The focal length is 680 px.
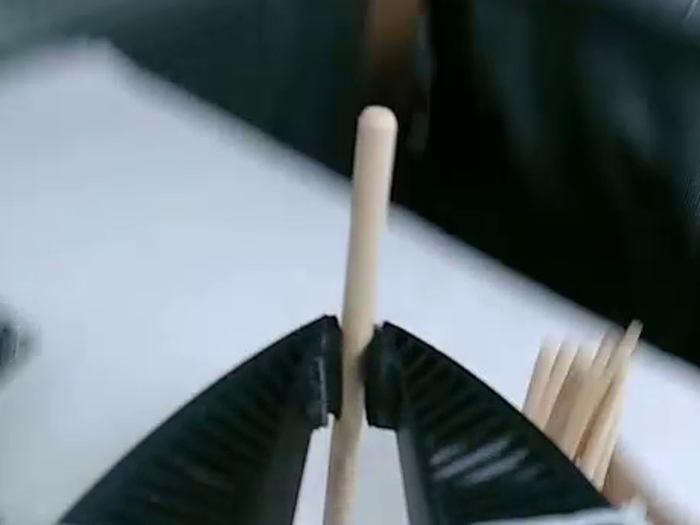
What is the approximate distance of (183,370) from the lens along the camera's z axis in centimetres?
43.4

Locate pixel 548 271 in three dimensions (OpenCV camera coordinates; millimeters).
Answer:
(244, 11, 832)

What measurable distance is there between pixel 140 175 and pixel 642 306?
0.557 meters

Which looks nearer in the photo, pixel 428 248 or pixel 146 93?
pixel 428 248

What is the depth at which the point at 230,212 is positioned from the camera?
546mm

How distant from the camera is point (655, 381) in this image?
0.452 metres

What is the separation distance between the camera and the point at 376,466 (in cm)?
39.2

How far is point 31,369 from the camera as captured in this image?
42.9 cm

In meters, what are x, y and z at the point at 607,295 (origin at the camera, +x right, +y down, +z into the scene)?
(0.303, 0.040, 0.794)

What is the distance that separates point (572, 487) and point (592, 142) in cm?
67.3

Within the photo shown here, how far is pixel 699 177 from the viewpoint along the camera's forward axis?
64.4 cm

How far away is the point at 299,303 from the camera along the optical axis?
0.480m

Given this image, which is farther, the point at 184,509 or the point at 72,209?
the point at 72,209

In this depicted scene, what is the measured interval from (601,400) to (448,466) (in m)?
0.156

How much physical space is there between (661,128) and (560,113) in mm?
106

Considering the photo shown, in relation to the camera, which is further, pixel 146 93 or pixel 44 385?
pixel 146 93

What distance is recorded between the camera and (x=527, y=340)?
471 mm

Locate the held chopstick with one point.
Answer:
(372, 212)
